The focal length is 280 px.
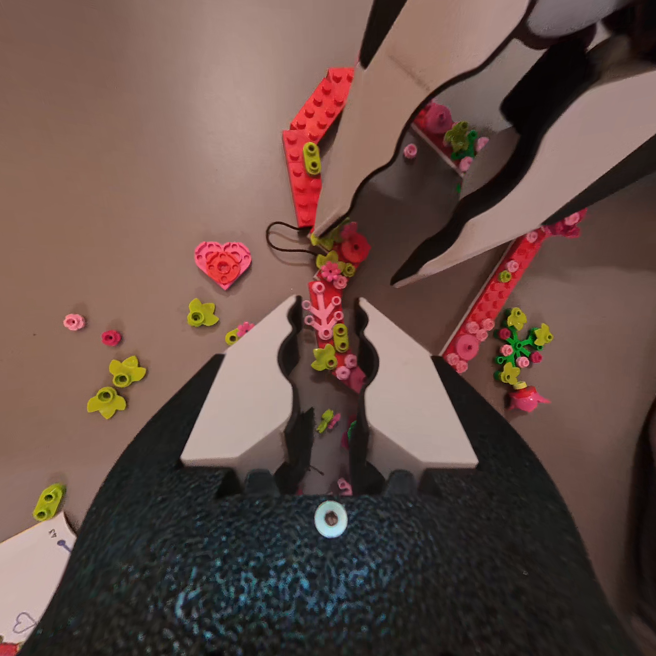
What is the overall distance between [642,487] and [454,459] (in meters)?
0.302

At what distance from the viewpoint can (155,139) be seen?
0.442 ft

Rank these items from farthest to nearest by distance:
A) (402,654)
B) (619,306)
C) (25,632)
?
(619,306)
(25,632)
(402,654)

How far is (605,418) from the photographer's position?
0.706ft

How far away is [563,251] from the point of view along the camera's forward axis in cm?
19.9

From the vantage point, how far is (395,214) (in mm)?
167

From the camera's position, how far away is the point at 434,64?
2.93 inches

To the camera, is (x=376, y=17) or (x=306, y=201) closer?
(x=376, y=17)

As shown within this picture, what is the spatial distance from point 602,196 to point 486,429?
0.283ft

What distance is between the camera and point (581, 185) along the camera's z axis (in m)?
0.088

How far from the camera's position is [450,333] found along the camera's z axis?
179 mm

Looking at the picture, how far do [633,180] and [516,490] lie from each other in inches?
3.93

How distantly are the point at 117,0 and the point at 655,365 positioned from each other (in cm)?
42.3

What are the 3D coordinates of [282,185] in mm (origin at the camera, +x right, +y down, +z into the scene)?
(-25, -78, 150)

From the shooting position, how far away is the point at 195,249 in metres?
0.137

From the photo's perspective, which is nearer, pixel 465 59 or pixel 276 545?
pixel 276 545

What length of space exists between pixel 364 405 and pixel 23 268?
162 millimetres

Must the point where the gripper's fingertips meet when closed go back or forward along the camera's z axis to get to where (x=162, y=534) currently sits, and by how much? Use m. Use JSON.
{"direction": "back", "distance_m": 0.104}

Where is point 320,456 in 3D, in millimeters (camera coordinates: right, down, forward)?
(-4, 76, 161)

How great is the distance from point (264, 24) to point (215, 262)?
129 millimetres

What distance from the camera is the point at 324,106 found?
0.145 metres

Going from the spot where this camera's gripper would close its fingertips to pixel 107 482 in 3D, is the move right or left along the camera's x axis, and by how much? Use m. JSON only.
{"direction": "left", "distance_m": 0.047}

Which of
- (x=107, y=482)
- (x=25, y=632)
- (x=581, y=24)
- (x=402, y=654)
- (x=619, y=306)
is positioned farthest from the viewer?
(x=619, y=306)

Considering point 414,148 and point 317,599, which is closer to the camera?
point 317,599

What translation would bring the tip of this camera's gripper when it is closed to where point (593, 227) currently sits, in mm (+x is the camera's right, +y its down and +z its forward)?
(198, -60, 53)

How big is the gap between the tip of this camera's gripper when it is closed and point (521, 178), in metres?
0.095

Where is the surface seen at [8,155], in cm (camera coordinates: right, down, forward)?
(-14.1, -7.6, 12.1)
